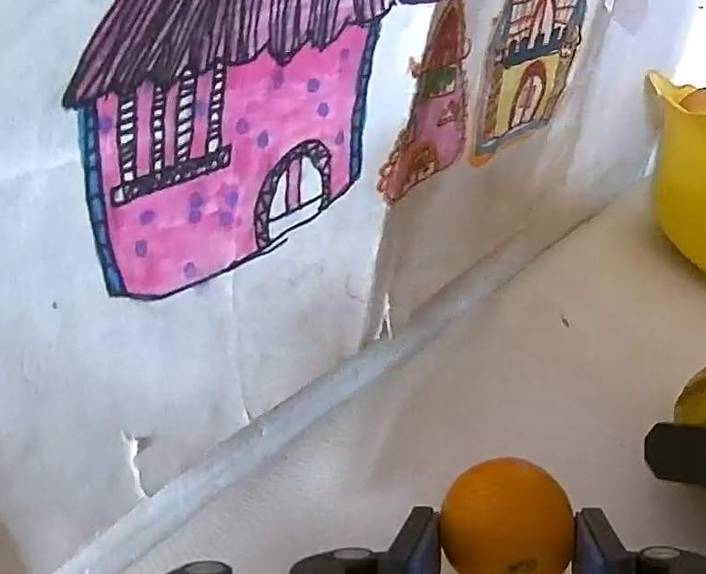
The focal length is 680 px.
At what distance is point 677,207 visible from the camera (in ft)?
1.191

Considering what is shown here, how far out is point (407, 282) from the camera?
0.706ft

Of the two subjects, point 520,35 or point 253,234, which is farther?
point 520,35

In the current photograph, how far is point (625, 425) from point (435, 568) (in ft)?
0.481

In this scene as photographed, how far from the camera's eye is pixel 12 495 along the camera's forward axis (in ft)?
0.350

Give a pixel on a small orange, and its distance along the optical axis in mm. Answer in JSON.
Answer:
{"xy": [506, 526], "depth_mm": 133}

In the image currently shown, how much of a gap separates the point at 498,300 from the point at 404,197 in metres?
0.131

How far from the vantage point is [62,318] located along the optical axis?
11.5cm

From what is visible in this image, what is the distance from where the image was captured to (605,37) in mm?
283

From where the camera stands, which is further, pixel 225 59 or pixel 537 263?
pixel 537 263

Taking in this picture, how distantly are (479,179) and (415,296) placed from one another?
4.9cm

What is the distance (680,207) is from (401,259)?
9.35 inches

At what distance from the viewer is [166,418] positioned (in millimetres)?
140

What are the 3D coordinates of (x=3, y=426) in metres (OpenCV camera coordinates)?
(-0.063, 0.022, 0.106)

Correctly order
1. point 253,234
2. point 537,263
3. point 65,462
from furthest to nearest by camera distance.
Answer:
1. point 537,263
2. point 253,234
3. point 65,462

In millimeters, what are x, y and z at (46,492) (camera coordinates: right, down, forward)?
(-60, 36, 114)

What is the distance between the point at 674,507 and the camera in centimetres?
20.6

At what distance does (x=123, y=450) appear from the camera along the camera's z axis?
0.131 metres
